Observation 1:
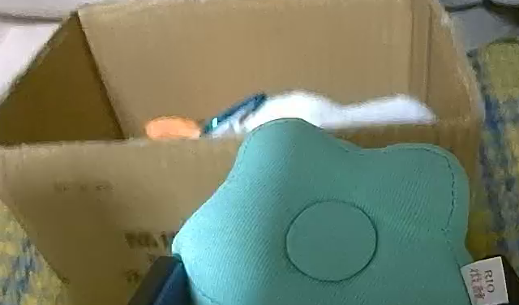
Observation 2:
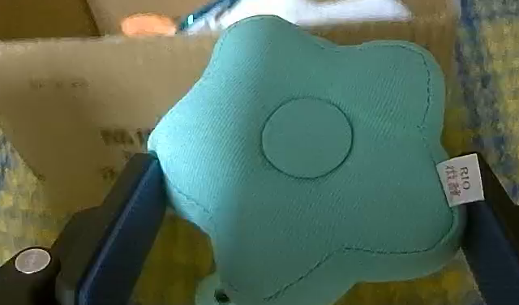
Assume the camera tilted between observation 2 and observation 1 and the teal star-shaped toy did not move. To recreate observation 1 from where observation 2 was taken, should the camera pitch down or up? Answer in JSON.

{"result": "up"}

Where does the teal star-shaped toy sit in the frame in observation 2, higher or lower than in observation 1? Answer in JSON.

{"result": "higher"}

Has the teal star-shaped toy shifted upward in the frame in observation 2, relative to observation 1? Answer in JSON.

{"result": "yes"}

